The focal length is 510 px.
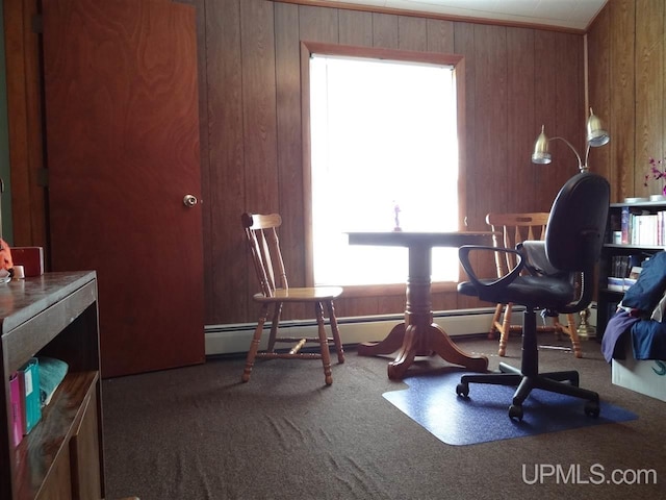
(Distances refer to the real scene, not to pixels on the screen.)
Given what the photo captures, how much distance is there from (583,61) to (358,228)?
2189 mm

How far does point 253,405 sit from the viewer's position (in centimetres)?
217

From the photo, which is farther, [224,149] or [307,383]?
[224,149]

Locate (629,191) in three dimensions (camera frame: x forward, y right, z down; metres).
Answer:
(3.52, 2.05, -0.41)

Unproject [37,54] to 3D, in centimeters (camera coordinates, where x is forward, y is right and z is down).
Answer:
(256, -149, -98)

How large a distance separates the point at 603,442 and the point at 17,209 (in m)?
2.75

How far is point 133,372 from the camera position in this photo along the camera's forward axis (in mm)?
2693

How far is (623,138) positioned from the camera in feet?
11.6

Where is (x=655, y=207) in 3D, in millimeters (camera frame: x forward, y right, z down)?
(3188, 2021, -264)

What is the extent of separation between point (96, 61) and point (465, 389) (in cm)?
242

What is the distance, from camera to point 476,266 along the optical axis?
362 cm

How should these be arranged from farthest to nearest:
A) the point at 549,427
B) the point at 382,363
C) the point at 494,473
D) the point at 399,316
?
the point at 399,316, the point at 382,363, the point at 549,427, the point at 494,473

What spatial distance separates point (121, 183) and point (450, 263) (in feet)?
7.18

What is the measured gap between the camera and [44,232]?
2.60 metres

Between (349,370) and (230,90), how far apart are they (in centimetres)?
180

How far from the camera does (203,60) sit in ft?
9.97

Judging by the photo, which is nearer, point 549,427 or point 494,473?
point 494,473

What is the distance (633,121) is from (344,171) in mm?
1995

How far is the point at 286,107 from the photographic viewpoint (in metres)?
3.20

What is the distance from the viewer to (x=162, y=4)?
2721 mm

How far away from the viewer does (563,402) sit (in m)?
2.14

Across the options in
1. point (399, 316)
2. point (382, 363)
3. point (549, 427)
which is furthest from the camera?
point (399, 316)

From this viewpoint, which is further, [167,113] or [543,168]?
[543,168]
